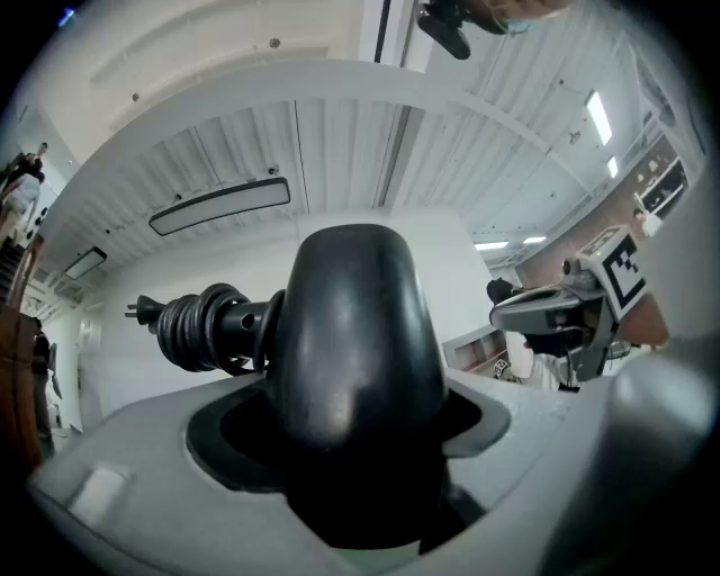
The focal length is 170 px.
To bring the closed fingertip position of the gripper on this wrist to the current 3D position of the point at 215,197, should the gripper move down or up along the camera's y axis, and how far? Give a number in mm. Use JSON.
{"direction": "up", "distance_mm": 658}

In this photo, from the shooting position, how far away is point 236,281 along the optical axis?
1369 millimetres

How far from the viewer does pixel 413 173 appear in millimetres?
1319

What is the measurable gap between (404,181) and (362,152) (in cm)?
45.6

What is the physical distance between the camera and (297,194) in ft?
4.831

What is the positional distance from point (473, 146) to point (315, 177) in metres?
1.679

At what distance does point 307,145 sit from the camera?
108.6 cm

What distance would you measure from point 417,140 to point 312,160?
869mm

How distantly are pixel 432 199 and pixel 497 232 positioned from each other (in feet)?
7.510

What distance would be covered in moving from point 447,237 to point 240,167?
2.158m

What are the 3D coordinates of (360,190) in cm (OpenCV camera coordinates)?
(3.6, -98.3, 162.5)

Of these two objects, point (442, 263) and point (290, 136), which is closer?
point (290, 136)

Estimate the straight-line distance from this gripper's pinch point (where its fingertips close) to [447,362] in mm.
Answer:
1408

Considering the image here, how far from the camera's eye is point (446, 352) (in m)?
1.226

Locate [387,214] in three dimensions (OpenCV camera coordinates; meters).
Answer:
(0.347, -0.812, 1.836)

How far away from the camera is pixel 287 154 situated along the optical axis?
3.622 feet

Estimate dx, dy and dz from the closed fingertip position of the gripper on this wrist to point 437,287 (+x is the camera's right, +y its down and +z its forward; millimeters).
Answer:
(739, -35, 1390)

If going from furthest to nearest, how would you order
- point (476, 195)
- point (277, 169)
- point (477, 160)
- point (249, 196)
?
point (476, 195), point (477, 160), point (277, 169), point (249, 196)

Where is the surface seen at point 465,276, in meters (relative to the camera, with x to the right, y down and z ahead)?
(1.120, -0.096, 1.587)

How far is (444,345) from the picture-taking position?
4.116 feet

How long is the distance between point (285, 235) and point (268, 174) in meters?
0.597

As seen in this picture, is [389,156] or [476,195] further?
[476,195]

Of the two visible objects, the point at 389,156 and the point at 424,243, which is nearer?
the point at 389,156

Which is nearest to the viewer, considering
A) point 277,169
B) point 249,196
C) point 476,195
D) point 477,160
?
point 249,196

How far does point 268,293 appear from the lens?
1352 mm

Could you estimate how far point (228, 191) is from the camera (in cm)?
90.9

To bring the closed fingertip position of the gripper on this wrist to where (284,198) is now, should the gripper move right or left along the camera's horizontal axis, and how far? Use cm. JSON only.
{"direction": "left", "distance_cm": 53.0}
